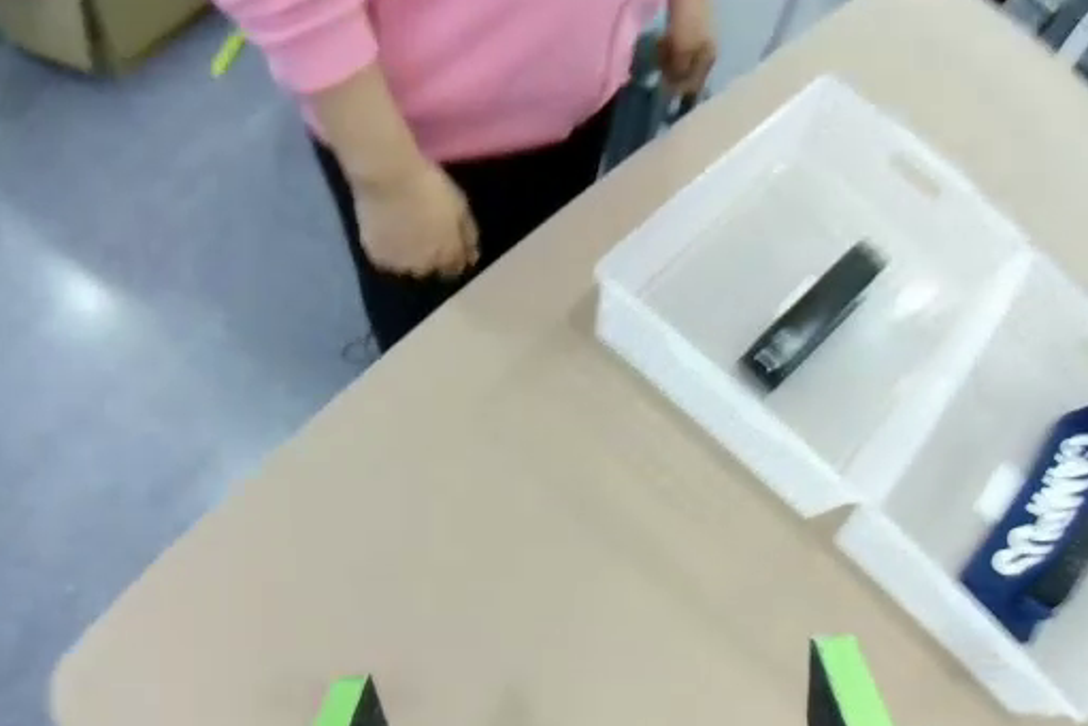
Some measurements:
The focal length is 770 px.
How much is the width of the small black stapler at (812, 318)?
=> About 3.5 cm
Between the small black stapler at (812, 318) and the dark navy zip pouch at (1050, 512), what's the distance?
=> About 23.2 cm
